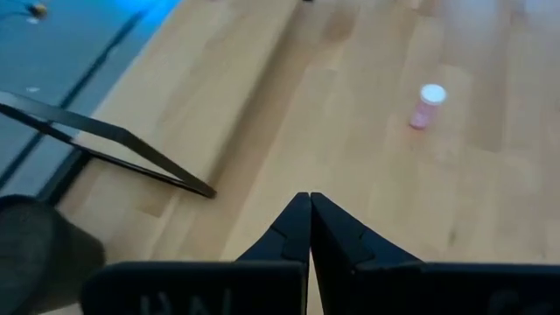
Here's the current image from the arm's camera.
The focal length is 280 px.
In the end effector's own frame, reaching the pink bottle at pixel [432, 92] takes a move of 16.4 centimeters to the right, 1.8 centimeters up and 23.9 centimeters forward.
